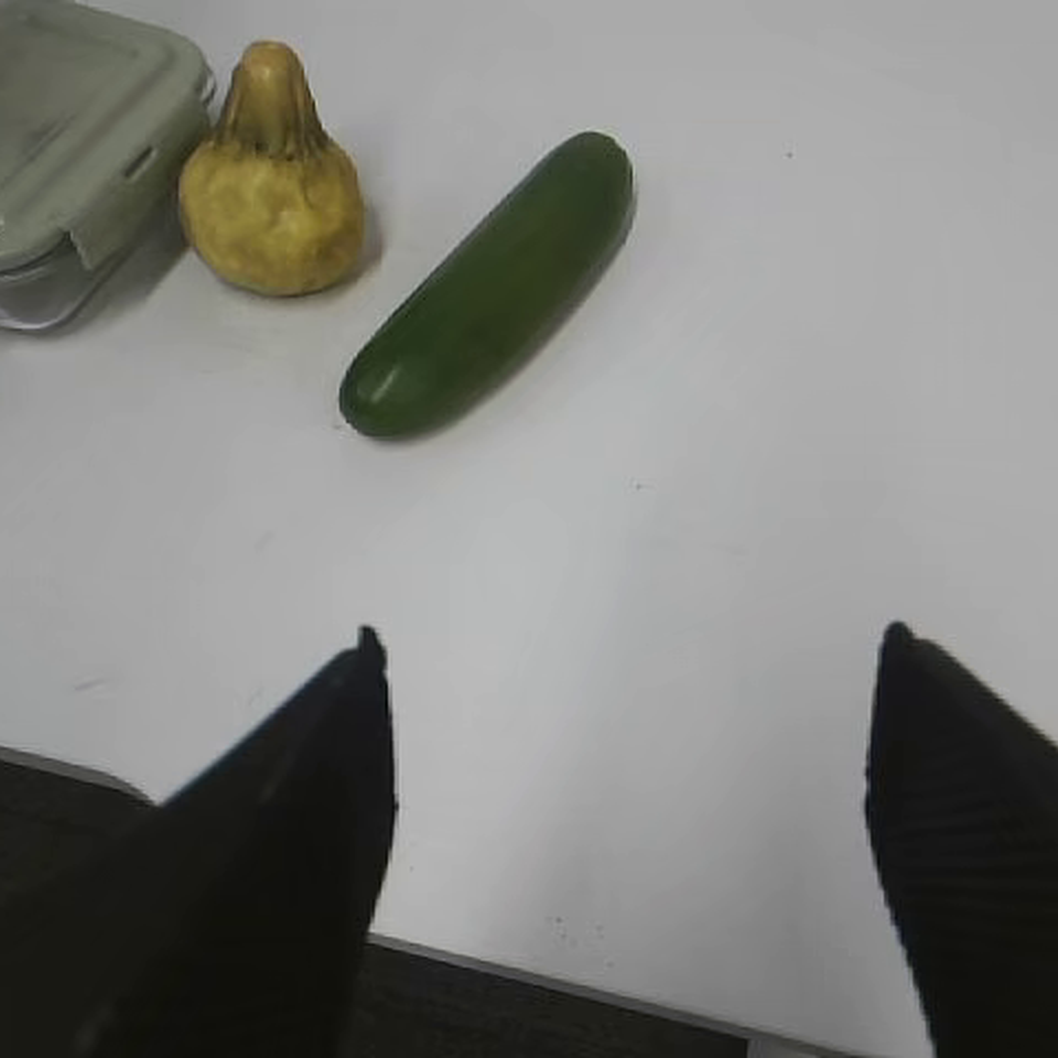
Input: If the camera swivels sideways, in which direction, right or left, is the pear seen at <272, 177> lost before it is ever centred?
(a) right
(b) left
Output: (a)
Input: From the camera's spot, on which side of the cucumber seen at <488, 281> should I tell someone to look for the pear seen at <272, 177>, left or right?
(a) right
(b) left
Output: (b)
